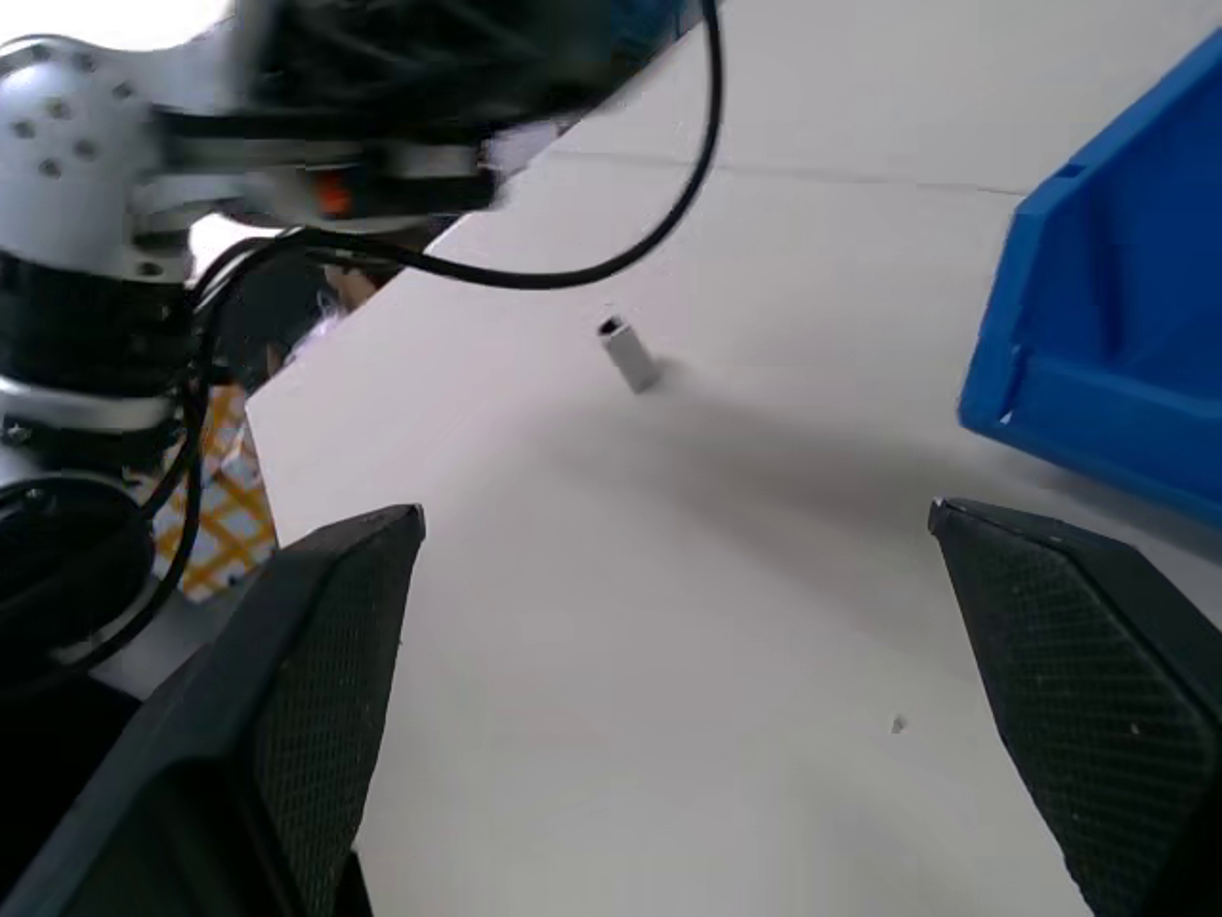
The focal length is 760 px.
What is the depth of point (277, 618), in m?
0.066
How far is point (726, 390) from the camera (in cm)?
34.3
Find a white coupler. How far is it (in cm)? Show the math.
Location: (625, 354)
Edges: (603, 319), (651, 386)
Size in the image = sqrt((651 - 603)^2 + (386 - 319)^2) = 82 px
Actual size: about 4.0 cm
Distance = focal length * actual size / size in the image = 760 * 4.0 / 82 = 37.1 cm
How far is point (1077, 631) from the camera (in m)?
0.071
